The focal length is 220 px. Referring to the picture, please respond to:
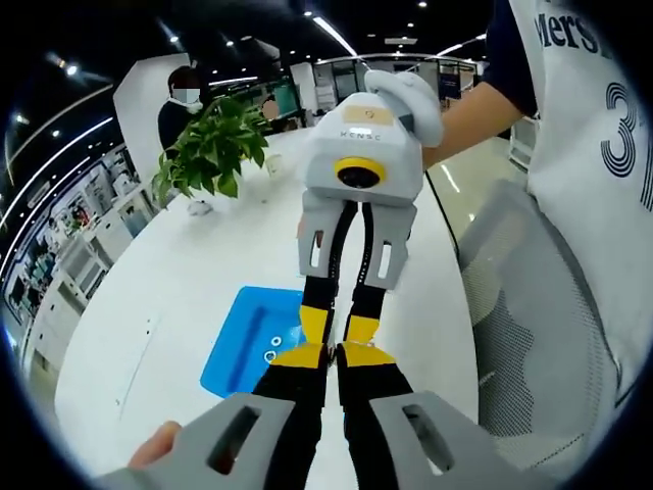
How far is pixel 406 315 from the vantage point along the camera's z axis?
0.29 metres

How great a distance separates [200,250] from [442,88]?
20.414ft

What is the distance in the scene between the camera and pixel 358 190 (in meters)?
0.13

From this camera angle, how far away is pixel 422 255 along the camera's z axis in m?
0.37

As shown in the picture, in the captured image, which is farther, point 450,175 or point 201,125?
point 450,175

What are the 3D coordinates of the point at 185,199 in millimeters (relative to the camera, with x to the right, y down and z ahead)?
(-705, -229, 855)

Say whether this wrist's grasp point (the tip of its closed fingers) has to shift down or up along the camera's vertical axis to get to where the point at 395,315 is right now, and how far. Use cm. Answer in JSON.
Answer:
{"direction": "down", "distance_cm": 4.1}

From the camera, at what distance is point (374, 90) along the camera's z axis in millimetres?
108

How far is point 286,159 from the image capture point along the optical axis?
3.047ft

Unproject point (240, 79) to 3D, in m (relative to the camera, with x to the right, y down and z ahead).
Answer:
(-2.255, -4.171, 3.802)

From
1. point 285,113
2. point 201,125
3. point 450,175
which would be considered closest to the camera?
point 201,125

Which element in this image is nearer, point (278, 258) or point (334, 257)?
point (334, 257)

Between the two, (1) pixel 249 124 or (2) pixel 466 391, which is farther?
(1) pixel 249 124

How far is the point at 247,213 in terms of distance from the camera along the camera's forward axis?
1.964 ft

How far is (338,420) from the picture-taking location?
0.20 m

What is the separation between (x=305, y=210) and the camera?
0.537 feet

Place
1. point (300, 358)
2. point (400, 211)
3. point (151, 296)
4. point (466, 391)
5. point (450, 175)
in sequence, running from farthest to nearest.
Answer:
point (450, 175)
point (151, 296)
point (466, 391)
point (400, 211)
point (300, 358)

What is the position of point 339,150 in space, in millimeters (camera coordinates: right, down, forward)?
(4, -47, 99)

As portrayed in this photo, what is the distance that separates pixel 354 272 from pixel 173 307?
391mm

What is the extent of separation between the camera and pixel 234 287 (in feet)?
1.27

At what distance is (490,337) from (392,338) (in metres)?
0.16

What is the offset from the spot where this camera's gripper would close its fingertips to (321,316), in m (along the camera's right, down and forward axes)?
(-0.010, -0.009, 0.033)

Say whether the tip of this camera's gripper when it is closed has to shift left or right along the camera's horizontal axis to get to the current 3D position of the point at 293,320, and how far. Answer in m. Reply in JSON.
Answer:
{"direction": "left", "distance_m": 0.061}

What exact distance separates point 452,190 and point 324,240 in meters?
2.38

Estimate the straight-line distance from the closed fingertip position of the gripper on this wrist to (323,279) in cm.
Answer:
5.3

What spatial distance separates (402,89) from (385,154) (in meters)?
0.05

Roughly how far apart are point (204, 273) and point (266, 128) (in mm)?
439
